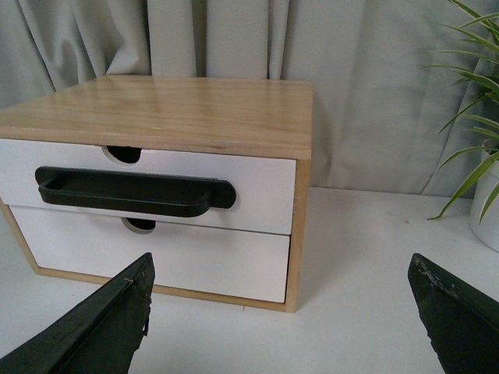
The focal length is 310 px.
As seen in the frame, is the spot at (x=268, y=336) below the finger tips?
yes
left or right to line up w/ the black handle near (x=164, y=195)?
left
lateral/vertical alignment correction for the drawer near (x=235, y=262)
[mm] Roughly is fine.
left 24, down 164
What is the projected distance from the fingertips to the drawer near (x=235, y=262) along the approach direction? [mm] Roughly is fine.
174
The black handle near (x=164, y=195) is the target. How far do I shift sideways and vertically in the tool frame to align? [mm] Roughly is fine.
left 86, down 75
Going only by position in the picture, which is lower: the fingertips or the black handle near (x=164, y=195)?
the fingertips
